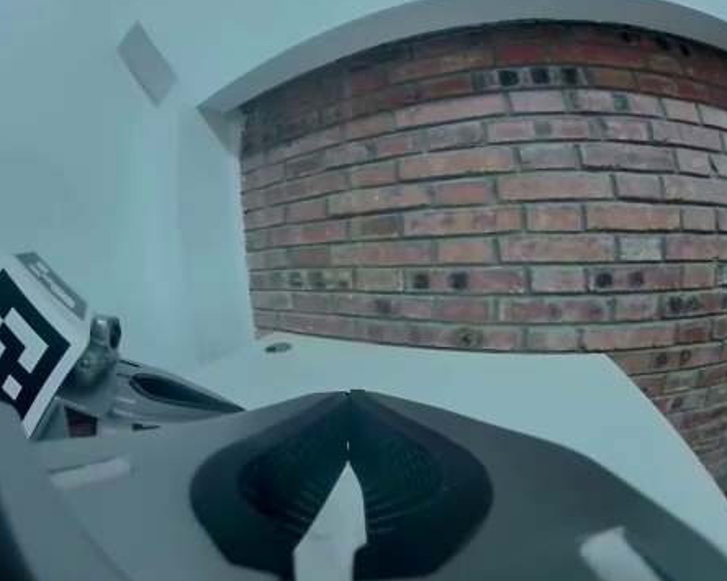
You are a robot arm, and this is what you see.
shallower of pixel 519,401 and pixel 161,157: pixel 519,401
pixel 393,94 z-depth: 452 mm
pixel 428,362 depth from viewpoint: 468 mm
camera range to pixel 580,234: 375 mm
camera depth of pixel 560,121: 345 mm
